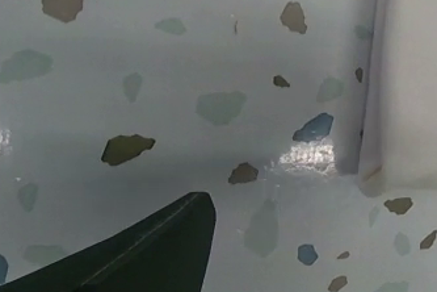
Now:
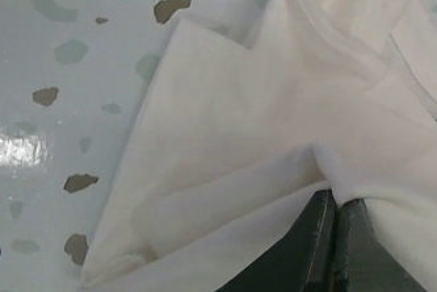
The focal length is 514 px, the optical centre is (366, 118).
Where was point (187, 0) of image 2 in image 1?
out of view
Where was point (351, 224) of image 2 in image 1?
on the gripper
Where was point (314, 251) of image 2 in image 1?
on the gripper
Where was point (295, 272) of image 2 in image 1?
on the gripper
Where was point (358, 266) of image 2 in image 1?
on the gripper
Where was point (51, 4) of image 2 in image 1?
out of view
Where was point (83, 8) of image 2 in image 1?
out of view
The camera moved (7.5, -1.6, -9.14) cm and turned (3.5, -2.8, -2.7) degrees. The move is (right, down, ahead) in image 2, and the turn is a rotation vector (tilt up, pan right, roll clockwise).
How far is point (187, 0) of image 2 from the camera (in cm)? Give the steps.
In image 1: out of view, so can't triangulate
Depth: about 25.3 cm
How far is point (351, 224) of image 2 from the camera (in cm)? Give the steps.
In image 1: it moves with the camera, so can't triangulate
Depth: about 11.4 cm
